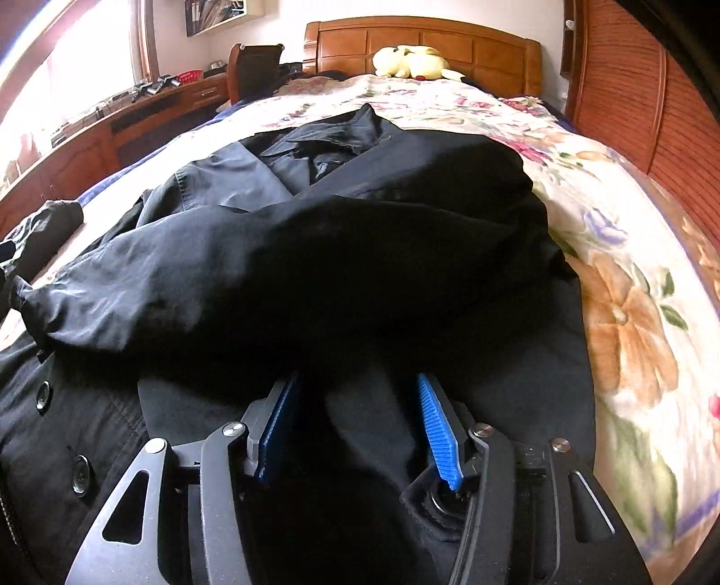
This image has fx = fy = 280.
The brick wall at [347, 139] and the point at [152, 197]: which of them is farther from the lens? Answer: Not visible
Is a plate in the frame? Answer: No
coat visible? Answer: Yes
